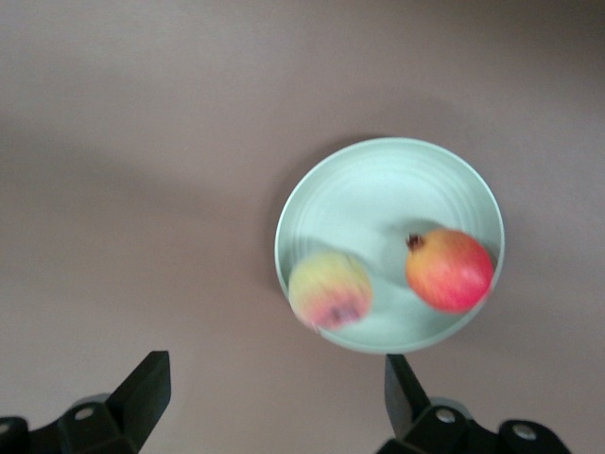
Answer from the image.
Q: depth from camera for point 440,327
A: 39.1 cm.
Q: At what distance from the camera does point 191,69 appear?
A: 34.9 cm.
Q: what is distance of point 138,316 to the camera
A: 43.1 cm.
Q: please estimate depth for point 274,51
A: 34.1 cm.
